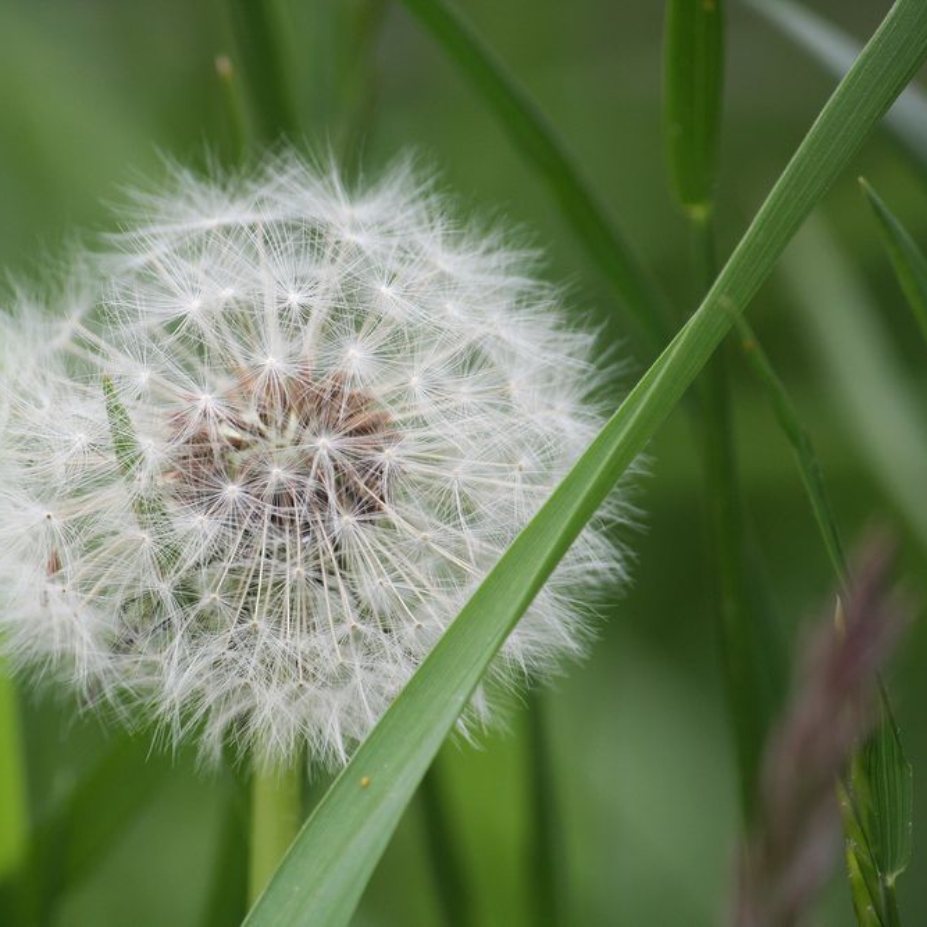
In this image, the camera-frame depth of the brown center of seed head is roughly 10 cm.
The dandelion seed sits 10 cm from the camera.
